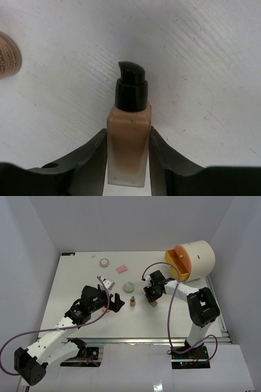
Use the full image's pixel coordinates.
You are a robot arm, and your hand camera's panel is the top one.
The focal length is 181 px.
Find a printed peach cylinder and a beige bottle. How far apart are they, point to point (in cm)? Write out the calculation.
Printed peach cylinder: pixel (1, 53), depth ≈ 12.3 cm
Beige bottle: pixel (128, 147), depth ≈ 13.3 cm
Offset across the image ≈ 11.1 cm
Depth offset = 13.3 − 12.3 = 1.0 cm
Distance = √(offset across the image² + depth offset²) = √(11.1² + 1.0²) = 11.1 cm
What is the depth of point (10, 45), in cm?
13.4
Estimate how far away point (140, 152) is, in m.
0.135
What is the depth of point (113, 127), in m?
0.127
